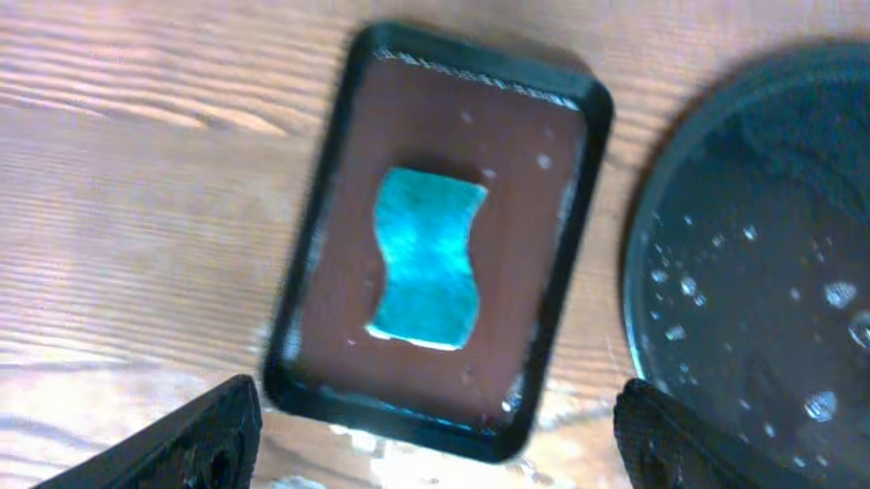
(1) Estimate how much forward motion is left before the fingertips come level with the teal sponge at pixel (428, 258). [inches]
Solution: about 8 inches
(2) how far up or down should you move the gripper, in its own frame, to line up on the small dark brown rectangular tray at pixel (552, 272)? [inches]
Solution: down: 4 inches
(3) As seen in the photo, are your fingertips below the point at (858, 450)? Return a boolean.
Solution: false
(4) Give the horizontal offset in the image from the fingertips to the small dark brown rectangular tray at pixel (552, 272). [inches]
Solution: right: 3 inches
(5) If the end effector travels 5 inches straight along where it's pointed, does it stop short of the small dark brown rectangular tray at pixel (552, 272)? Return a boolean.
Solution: true
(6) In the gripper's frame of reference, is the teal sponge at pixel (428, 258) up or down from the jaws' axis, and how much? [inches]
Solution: down: 3 inches
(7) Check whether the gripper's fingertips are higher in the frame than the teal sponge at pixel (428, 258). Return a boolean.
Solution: false
